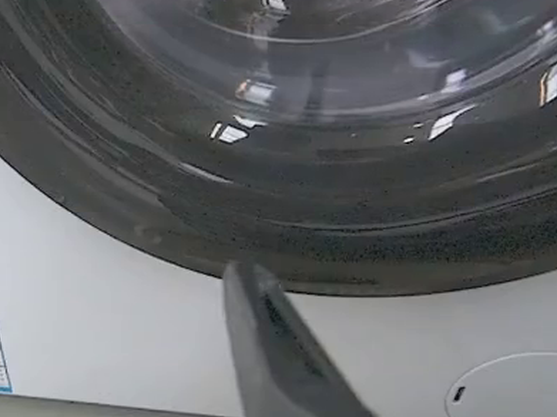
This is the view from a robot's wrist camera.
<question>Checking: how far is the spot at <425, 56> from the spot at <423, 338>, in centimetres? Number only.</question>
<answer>20.7</answer>
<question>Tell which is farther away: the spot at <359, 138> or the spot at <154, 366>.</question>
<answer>spot at <154, 366></answer>
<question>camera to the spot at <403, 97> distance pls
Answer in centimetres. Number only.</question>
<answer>43.5</answer>
